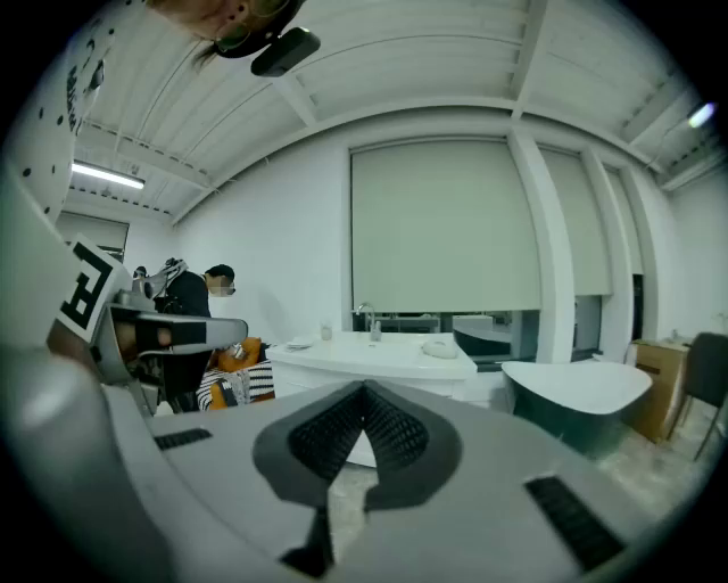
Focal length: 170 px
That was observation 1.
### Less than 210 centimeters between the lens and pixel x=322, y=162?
Yes.

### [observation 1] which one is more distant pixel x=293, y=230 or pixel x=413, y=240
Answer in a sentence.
Of pixel x=293, y=230 and pixel x=413, y=240, the more remote from the camera is pixel x=293, y=230.

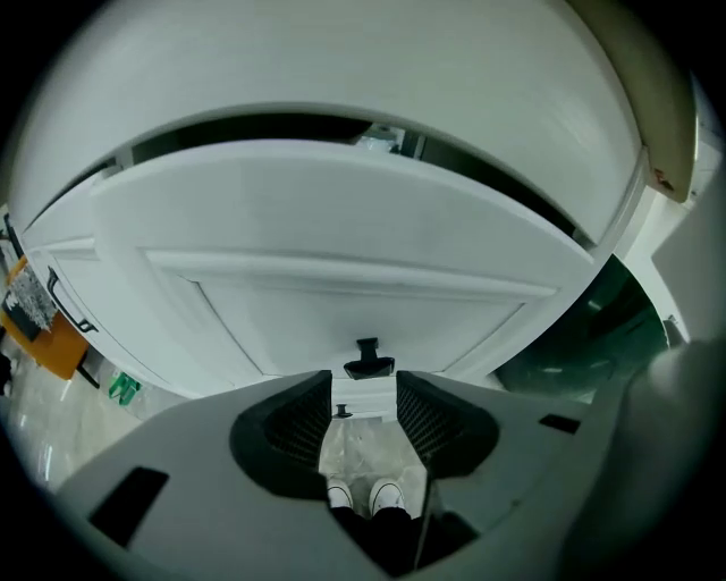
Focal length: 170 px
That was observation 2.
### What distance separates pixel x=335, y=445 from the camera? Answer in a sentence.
Measured from the camera, pixel x=335, y=445 is 44.6 centimeters away.

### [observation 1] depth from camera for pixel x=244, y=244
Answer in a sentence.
The distance between the lens and pixel x=244, y=244 is 96.7 centimeters.

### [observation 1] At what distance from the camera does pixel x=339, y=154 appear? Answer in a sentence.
Pixel x=339, y=154 sits 84.4 centimeters from the camera.

